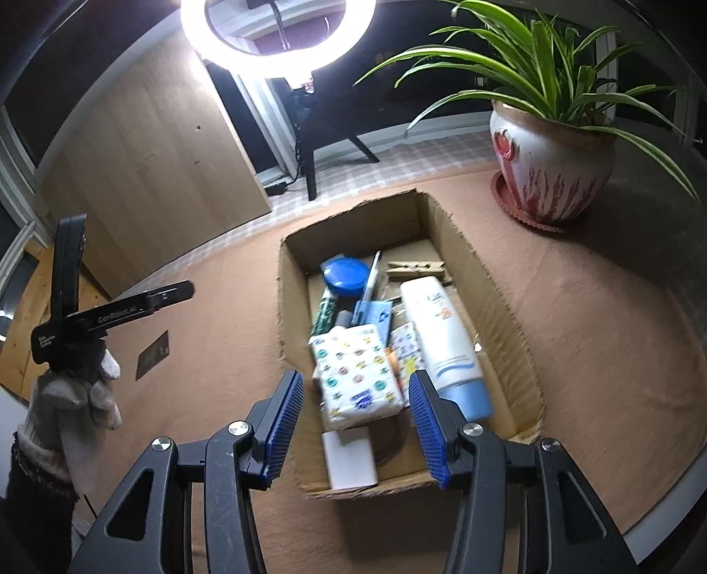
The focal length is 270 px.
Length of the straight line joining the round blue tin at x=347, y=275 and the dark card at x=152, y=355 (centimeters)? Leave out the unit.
35.9
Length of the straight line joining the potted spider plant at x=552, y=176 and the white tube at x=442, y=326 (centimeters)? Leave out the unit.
19.7
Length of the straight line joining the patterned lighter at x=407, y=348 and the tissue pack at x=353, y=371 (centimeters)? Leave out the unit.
4.6
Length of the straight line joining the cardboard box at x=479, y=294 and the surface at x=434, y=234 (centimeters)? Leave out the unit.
10.3
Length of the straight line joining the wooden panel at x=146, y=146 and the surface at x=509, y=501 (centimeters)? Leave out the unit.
70.0
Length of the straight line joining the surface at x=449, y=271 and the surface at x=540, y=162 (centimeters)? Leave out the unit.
15.7
